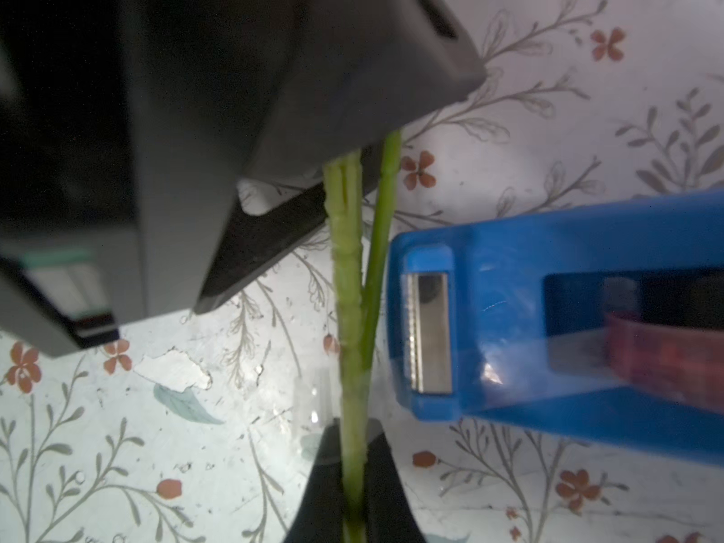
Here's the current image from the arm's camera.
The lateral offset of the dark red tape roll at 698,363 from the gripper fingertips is 2.4 inches right.
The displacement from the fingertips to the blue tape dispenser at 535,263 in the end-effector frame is 1.8 inches right, 2.1 inches up and 0.2 inches forward.
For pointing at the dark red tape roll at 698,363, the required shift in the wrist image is up.
